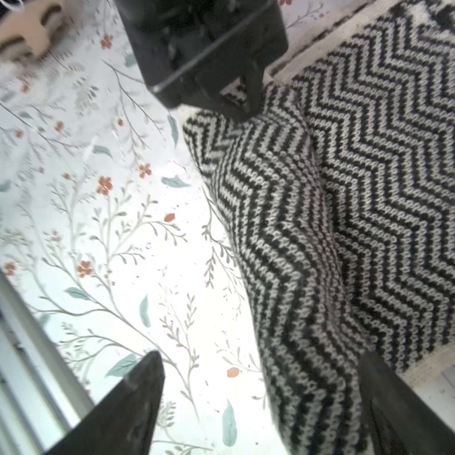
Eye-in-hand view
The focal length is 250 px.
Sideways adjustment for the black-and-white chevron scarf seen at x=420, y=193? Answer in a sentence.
Measured left/right from the fingertips, the black-and-white chevron scarf sits 111 mm to the right.
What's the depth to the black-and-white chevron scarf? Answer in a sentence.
From the lens, the black-and-white chevron scarf is about 181 mm away.
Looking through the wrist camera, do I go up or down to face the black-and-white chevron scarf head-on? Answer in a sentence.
Seen from the hand camera, aiming at the black-and-white chevron scarf calls for a shift up.
